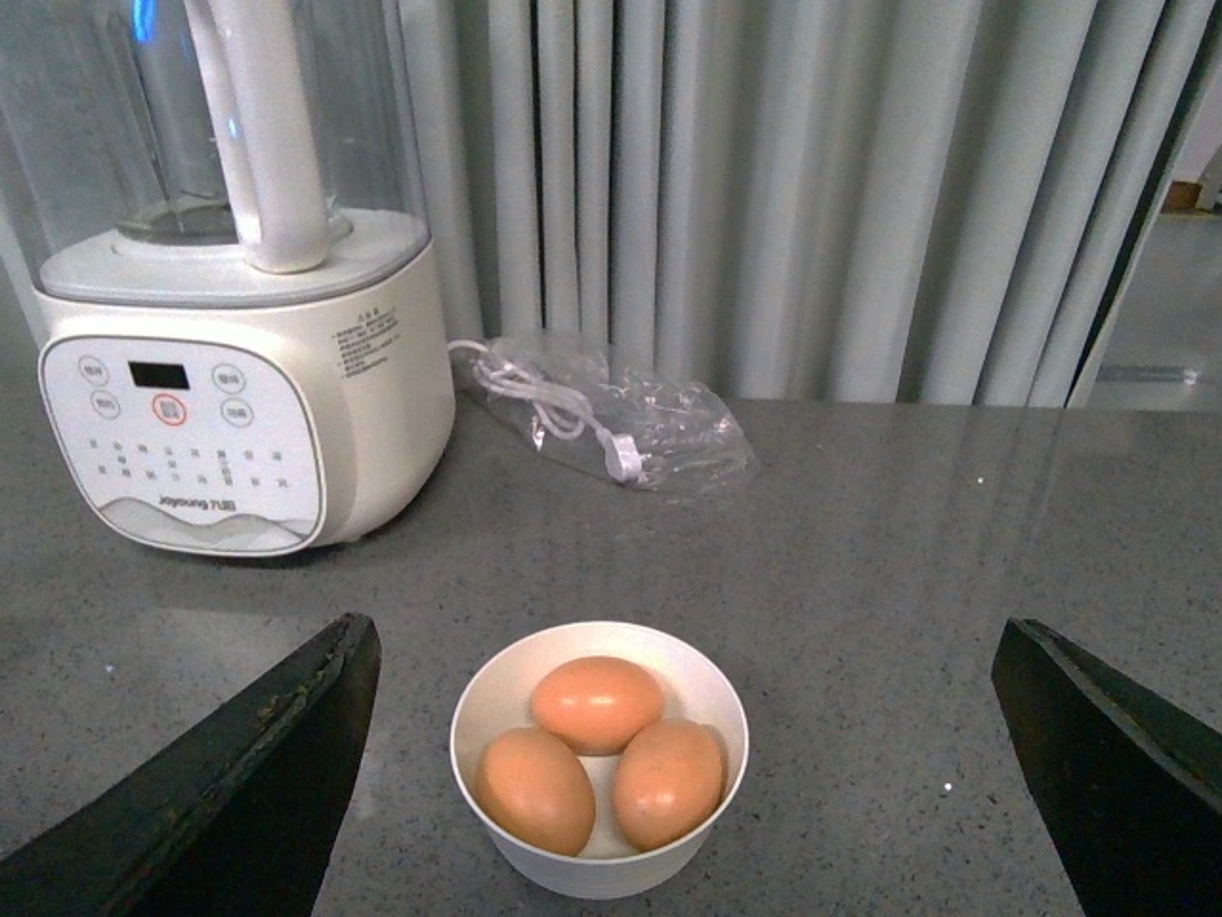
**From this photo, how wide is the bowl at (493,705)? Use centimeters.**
roughly 11.6 centimeters

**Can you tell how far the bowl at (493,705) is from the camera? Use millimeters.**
roughly 325 millimeters

